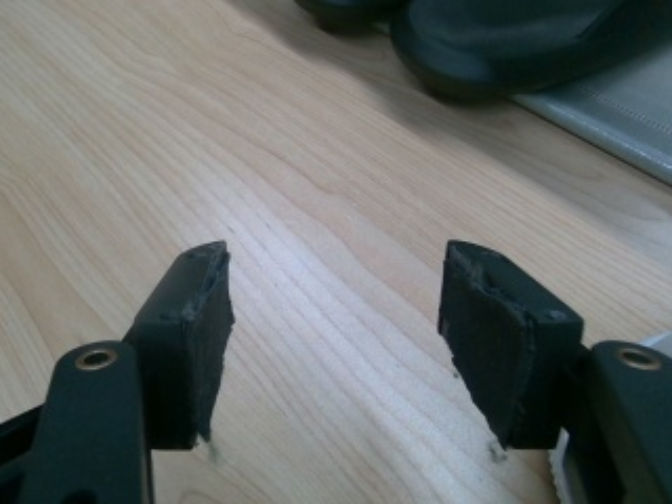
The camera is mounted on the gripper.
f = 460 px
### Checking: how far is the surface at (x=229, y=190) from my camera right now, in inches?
About 8.8 inches

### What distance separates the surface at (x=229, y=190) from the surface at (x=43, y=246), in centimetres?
About 9.3 centimetres

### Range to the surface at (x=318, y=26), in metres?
About 0.289 metres

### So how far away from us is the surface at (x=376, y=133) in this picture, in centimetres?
About 24.1 centimetres

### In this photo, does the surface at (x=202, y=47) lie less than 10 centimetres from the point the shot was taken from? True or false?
False

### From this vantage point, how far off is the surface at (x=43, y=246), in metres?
About 0.207 metres

